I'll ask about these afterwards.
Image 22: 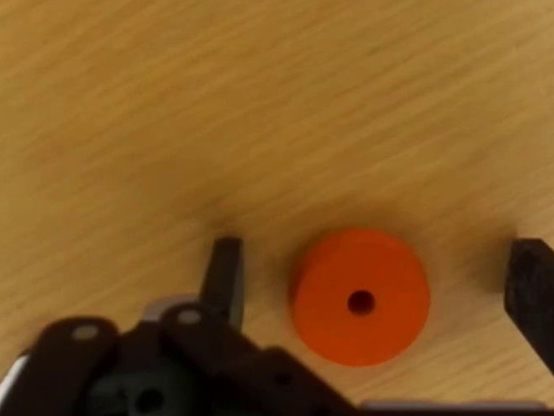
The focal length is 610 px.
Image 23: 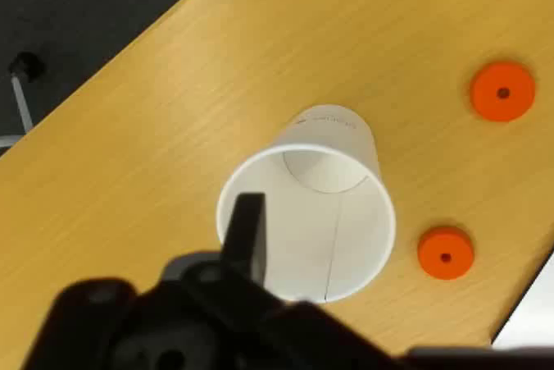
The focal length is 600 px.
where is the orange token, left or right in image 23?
Right

